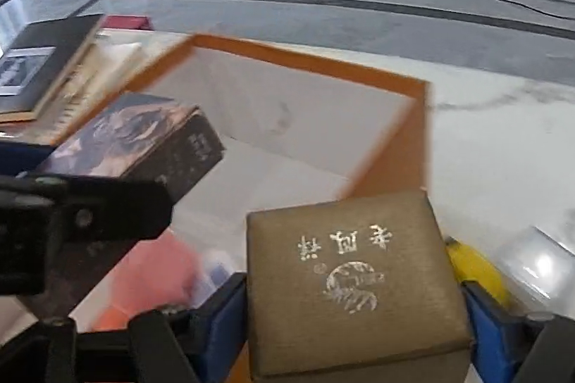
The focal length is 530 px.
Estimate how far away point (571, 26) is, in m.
1.453
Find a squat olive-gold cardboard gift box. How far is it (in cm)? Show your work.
Location: (356, 300)
Opposite edges: (249, 315), (461, 297)
Apparent size = sqrt((461 - 249)**2 + (315 - 297)**2) = 213 px
Real size ~ 5.1 cm
Distance = focal length * real size / apparent size = 530 * 5.1 / 213 = 12.7 cm
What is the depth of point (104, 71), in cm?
60.3
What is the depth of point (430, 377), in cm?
12.1
